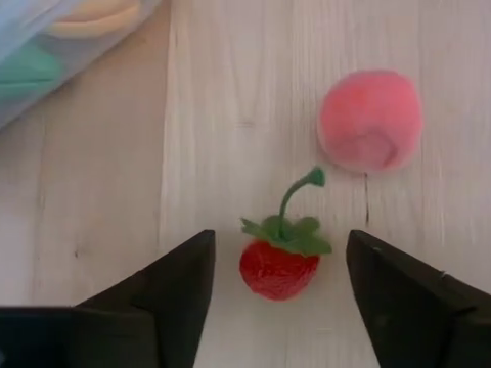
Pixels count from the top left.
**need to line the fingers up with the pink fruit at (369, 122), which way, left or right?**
Right

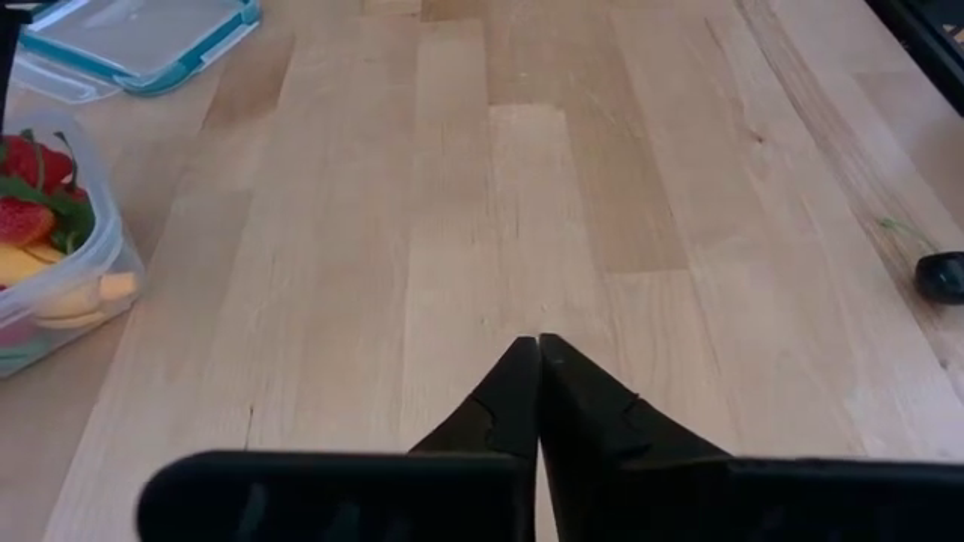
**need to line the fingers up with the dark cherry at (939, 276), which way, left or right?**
Right

